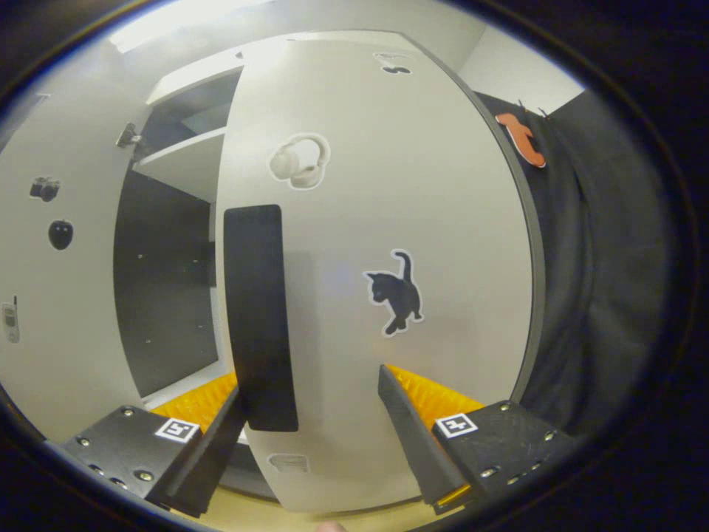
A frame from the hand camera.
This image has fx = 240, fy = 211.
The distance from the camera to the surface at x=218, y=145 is 10.3 inches.
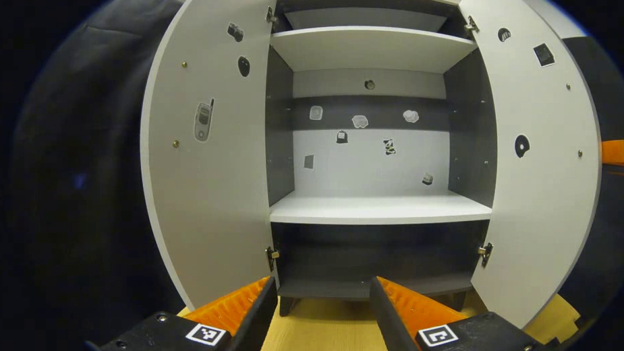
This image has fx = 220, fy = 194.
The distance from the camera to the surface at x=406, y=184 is 24.1 inches.
